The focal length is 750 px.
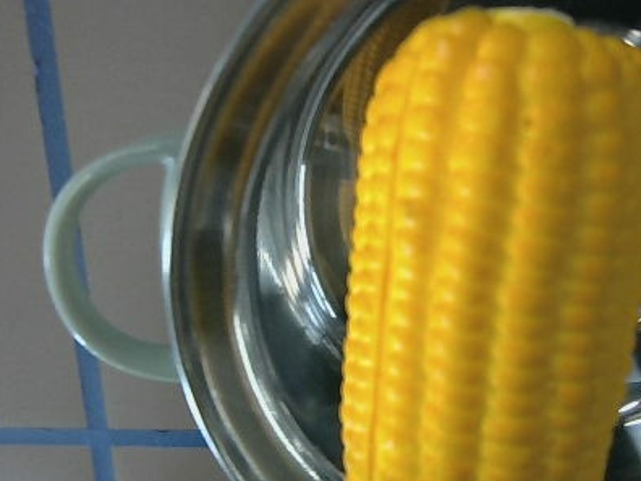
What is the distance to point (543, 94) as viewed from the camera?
10.6 cm

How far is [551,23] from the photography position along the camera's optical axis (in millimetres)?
113

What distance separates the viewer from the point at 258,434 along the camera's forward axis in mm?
214

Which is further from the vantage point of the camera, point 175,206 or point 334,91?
point 334,91

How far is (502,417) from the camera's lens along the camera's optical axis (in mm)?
115

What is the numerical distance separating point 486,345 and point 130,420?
12.00 inches

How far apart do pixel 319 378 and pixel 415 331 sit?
5.17 inches

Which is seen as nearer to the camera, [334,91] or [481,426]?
[481,426]

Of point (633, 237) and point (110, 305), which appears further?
point (110, 305)

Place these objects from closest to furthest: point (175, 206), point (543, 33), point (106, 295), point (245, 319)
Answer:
point (543, 33)
point (175, 206)
point (245, 319)
point (106, 295)

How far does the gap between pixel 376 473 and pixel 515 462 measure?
24 mm

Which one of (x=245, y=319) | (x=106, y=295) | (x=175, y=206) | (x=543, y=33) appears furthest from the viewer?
(x=106, y=295)

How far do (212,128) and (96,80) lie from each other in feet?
0.551

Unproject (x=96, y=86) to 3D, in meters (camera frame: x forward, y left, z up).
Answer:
(0.327, 0.092, 0.064)

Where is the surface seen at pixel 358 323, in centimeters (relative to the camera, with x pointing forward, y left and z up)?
(12.9, -0.7, -1.4)

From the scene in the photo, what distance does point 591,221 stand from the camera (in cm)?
10.9

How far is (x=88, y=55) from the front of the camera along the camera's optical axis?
1.058ft

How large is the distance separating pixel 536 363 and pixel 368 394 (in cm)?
3.0

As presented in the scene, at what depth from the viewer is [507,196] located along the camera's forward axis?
10.9cm

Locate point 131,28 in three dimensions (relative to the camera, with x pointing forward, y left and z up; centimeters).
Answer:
(31.8, 7.5, 8.5)

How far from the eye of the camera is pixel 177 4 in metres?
0.313

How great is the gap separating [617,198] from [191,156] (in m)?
0.102

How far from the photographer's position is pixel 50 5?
0.317m
